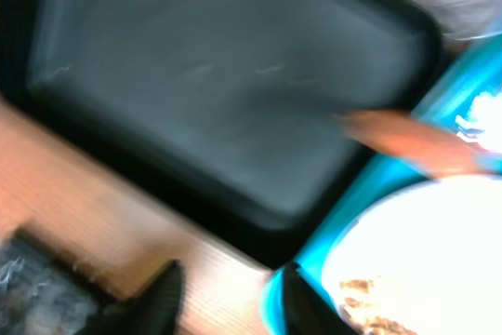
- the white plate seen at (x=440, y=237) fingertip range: 18 cm
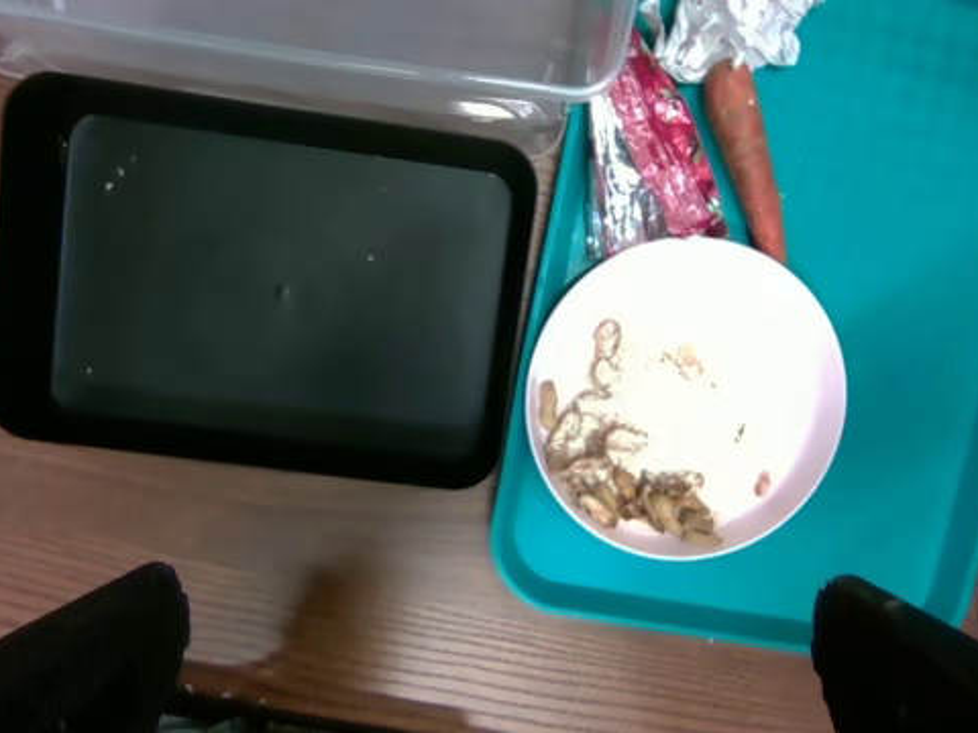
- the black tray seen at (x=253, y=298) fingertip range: 32 cm
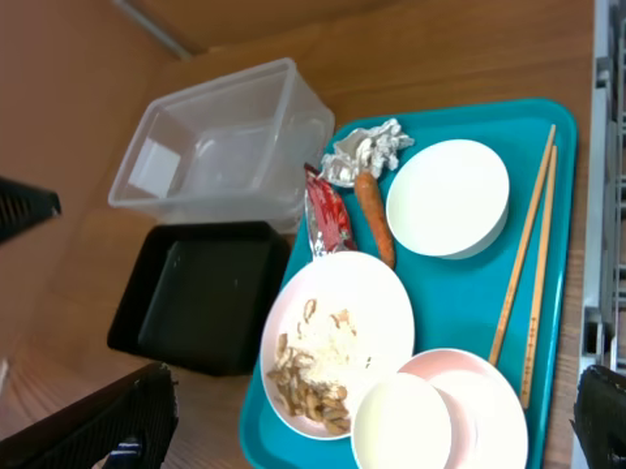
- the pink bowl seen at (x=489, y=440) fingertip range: 25 cm
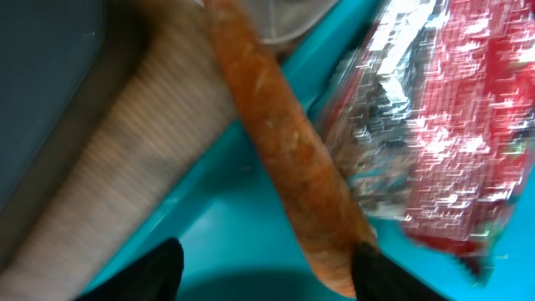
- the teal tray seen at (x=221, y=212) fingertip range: 4 cm
